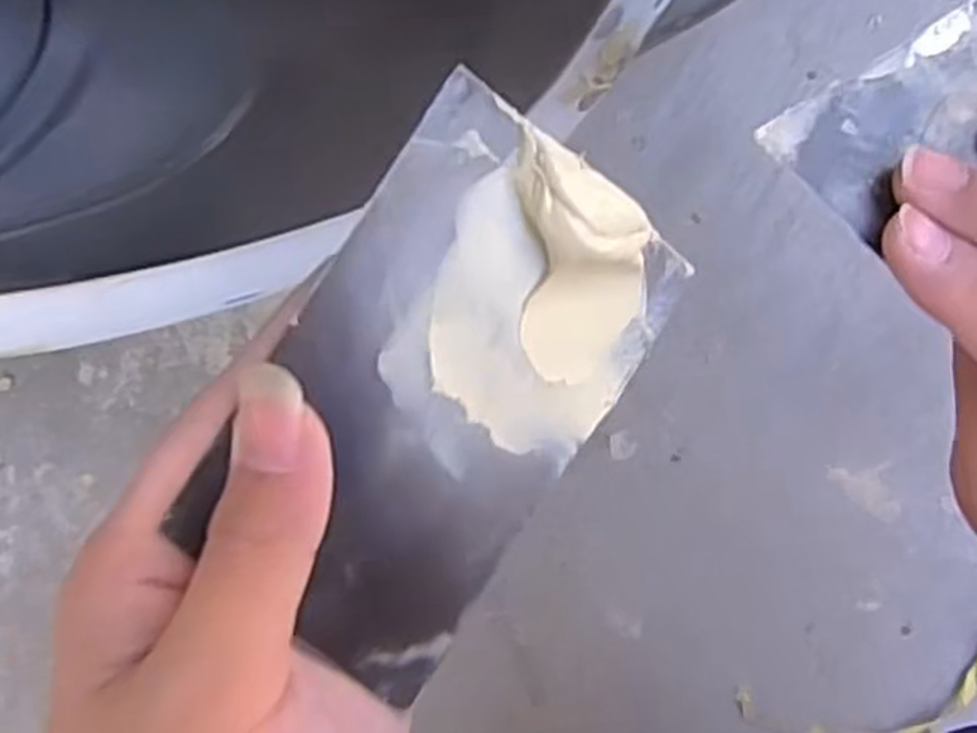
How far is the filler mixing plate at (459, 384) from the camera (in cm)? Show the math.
Opposite edges: (614, 181), (304, 646)
True span ≈ 12.1 cm
Span in the image = √((614 − 304)² + (646 − 181)²) = 559 px
Focal length ≈ 960 px
Depth = focal length × true span ÷ span in the image = 960 × 12.1 ÷ 559 = 20.8 cm
